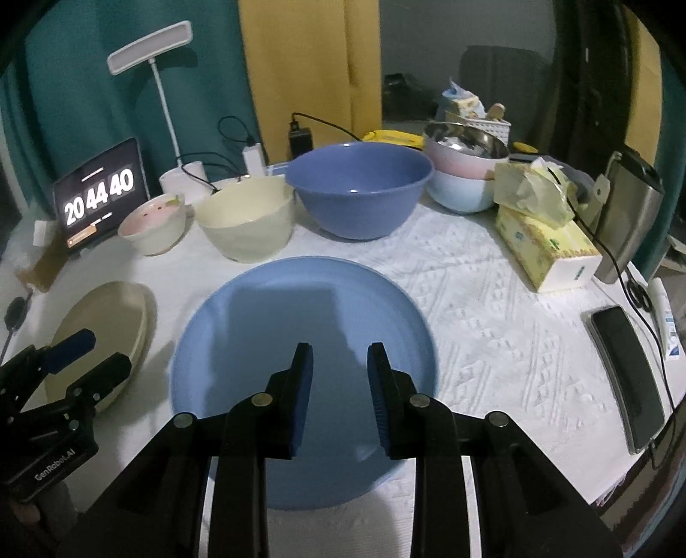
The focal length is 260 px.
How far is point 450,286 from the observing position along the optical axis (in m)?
0.244

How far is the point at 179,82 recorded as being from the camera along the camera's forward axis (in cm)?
30.6

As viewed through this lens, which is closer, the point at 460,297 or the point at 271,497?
the point at 271,497

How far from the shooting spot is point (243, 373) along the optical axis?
0.189 metres

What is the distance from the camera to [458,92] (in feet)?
1.140

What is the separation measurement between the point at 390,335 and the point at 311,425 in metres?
0.089

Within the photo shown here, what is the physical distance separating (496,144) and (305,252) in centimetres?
29.3

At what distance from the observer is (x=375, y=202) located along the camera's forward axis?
229mm

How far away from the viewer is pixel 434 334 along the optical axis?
20.9 centimetres

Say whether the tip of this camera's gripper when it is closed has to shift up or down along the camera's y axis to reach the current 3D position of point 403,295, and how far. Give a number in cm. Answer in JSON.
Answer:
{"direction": "up", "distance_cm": 2.5}

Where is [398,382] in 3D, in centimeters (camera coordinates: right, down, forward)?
(2.1, 3.7, 8.9)

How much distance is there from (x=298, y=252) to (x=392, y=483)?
0.252 meters

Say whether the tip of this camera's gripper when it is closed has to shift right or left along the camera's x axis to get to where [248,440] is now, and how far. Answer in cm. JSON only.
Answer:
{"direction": "left", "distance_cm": 2.5}

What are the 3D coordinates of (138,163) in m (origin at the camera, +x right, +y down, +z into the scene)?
(-0.399, -0.231, 0.372)

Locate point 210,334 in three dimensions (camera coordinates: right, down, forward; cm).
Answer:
(-10.8, 4.5, 19.9)

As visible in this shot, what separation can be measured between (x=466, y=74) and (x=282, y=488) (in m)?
0.974

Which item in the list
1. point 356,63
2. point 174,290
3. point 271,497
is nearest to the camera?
point 271,497

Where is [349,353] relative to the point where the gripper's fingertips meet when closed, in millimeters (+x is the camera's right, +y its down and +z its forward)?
(6, 20, 67)

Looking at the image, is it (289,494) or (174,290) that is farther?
(174,290)

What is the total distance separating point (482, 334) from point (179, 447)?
22.5 centimetres

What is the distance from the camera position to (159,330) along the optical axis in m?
0.232

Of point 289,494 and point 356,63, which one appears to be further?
point 356,63

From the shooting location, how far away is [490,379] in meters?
0.171

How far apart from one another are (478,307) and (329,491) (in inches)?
7.75

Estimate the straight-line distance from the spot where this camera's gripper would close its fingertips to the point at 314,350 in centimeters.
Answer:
7.7

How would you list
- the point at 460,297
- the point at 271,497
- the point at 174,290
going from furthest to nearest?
the point at 174,290 > the point at 460,297 > the point at 271,497

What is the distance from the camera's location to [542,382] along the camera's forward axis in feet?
0.516
